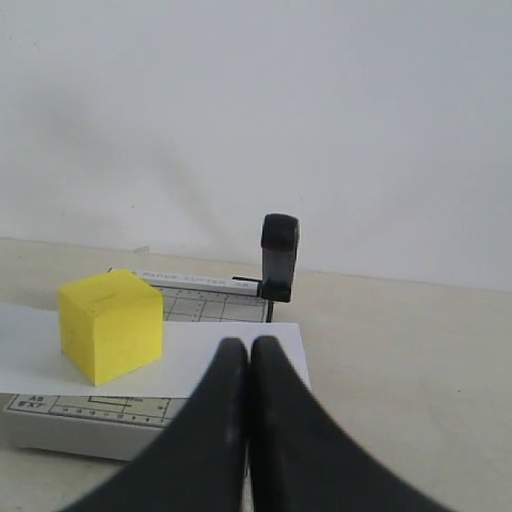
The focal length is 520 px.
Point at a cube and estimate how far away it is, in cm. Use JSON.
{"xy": [110, 312], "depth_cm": 39.5}
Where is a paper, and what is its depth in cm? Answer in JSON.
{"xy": [3, 349], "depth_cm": 44.4}
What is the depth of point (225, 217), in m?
0.68
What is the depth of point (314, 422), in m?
0.08
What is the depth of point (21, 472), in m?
0.38
